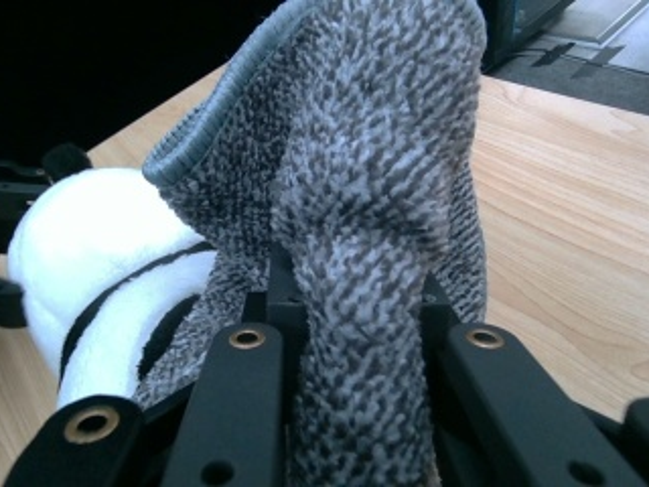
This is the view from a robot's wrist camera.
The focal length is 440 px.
Question: Which is farther away in this picture, the spot at (493, 386) or the spot at (528, 327)?
Answer: the spot at (528, 327)

Question: Which is farther away in this picture, the bunched grey towel at (351, 203) or the spot at (520, 147)?
Answer: the spot at (520, 147)

Question: Which is farther away in this picture, the spot at (343, 323) or the spot at (617, 356)?
Answer: the spot at (617, 356)

Question: Which is farther away in this picture, the spot at (370, 354) or the spot at (100, 98)?
Answer: the spot at (100, 98)

